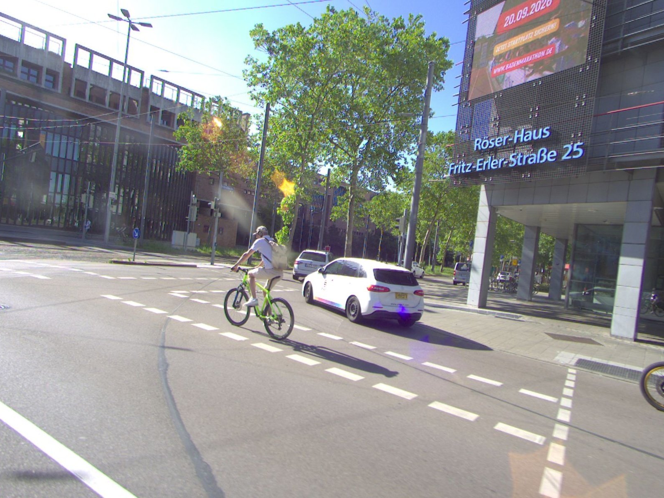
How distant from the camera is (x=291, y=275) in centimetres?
679

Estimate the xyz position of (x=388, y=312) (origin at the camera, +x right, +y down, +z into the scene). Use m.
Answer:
(1.29, 1.41, 9.35)

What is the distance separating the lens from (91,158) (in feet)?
146

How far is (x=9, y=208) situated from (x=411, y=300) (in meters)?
45.8

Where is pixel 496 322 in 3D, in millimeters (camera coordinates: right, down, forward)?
(5245, 2261, 13044)

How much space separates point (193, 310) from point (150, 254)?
19.5 metres

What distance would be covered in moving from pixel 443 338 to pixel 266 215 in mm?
68405

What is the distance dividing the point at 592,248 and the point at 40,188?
4819 cm

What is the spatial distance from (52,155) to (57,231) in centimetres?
757

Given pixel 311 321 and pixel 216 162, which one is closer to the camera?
pixel 311 321

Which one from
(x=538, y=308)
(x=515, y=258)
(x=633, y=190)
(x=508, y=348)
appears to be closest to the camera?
(x=508, y=348)

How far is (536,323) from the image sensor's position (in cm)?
1348

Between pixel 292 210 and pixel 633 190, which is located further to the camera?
pixel 292 210

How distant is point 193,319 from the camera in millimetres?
7682

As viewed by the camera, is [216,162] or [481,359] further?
[216,162]

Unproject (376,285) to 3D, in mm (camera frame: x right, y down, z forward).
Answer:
(1027, 816, 9472)

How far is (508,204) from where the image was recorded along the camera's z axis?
15476 mm

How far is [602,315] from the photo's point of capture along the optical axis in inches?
663

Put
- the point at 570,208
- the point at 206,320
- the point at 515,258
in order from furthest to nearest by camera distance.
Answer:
the point at 515,258 > the point at 570,208 > the point at 206,320

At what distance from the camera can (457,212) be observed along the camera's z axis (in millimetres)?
50799

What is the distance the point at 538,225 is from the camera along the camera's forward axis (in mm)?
20065

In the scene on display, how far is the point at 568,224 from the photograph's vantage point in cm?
1832

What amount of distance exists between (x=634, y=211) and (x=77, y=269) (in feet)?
54.5
